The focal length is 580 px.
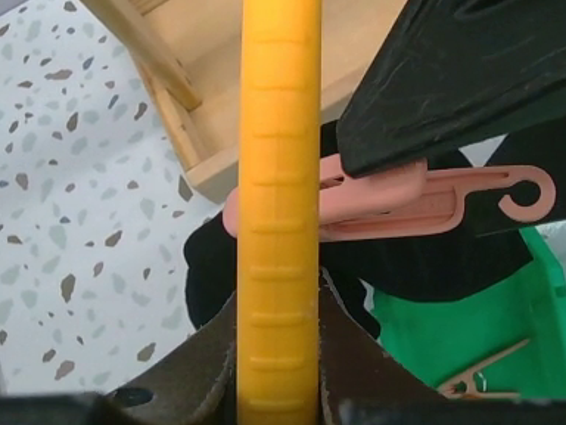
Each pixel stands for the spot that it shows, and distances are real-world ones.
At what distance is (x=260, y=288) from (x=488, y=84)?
0.170 feet

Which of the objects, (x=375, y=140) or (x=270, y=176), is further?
(x=375, y=140)

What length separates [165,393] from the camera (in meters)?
0.076

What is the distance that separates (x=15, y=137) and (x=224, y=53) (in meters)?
0.233

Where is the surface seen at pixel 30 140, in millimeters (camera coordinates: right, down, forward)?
(-252, -72, 589)

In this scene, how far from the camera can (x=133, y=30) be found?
42.5 cm

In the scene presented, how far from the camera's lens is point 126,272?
524mm

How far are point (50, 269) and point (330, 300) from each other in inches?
19.06

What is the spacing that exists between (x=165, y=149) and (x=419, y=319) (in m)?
0.276

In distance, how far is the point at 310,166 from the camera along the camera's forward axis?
0.076m

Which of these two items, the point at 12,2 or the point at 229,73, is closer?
the point at 229,73

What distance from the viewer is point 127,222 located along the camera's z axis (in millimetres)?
536

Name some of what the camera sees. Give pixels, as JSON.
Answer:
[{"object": "pink clip", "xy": [411, 201]}]

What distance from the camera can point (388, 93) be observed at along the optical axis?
0.109 meters

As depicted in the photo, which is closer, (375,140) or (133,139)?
(375,140)

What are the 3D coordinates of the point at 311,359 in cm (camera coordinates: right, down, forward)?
(0.4, 2.0, 7.9)

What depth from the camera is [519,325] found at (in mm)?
419

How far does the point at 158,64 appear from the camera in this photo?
467mm
